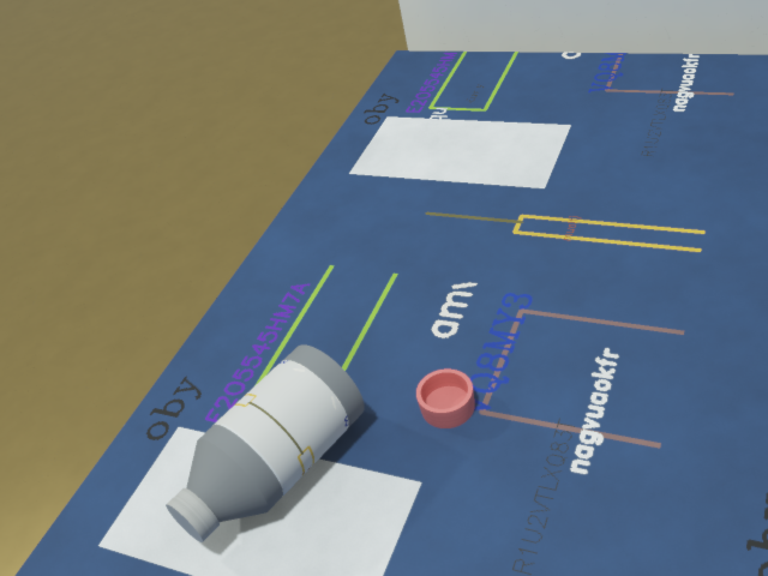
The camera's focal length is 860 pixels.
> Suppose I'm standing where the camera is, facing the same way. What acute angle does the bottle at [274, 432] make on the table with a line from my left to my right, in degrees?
50°.
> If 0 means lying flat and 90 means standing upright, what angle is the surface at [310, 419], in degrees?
56°.
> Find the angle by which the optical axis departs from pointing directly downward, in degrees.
49°.
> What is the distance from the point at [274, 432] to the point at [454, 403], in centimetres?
12.1 cm.
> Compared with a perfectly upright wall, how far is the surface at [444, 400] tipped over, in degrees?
90°.
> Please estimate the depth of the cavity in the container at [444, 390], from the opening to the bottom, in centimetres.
1.3 cm.
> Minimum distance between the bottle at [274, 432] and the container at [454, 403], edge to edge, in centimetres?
3.4 cm.
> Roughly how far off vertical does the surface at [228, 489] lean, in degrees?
33°.
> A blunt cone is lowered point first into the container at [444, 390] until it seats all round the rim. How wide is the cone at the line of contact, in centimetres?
3.0 cm.
